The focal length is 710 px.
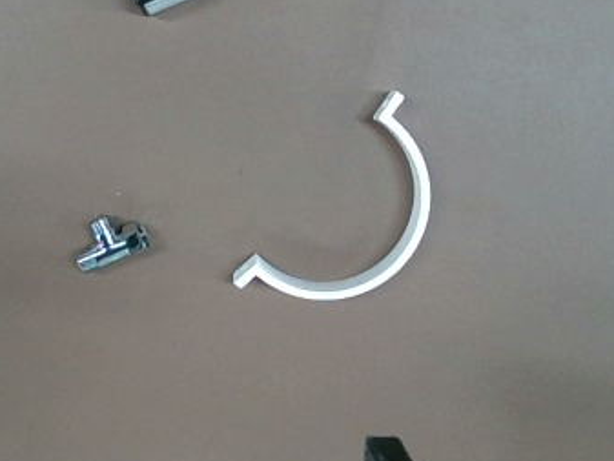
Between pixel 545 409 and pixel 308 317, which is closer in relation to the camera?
pixel 308 317

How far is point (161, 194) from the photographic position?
55.5 centimetres

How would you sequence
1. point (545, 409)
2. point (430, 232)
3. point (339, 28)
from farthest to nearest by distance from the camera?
1. point (545, 409)
2. point (430, 232)
3. point (339, 28)

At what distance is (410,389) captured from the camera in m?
0.61

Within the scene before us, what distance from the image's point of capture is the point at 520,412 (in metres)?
0.62

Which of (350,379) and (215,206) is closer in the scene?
(215,206)

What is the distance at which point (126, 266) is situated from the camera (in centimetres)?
56.4

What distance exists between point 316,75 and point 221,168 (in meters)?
0.10

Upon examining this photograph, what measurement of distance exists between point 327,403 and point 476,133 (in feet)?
0.82

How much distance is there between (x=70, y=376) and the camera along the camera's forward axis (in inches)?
22.71

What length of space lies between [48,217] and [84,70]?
122mm

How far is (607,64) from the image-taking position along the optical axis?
573 mm

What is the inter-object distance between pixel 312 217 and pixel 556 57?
22.4 cm

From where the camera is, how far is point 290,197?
567mm

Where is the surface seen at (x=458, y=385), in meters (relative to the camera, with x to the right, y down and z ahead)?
(0.122, 0.127, 0.614)

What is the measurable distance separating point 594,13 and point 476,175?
151mm

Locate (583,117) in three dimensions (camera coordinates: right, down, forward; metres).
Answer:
(0.213, -0.089, 0.580)

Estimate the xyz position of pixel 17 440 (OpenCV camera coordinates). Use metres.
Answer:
(-0.247, 0.180, 0.583)

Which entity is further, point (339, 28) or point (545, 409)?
point (545, 409)

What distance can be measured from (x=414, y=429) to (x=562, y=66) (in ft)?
1.03

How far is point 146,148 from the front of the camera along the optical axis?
546 millimetres

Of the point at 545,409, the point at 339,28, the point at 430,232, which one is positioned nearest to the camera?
the point at 339,28

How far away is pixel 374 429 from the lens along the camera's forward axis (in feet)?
2.02
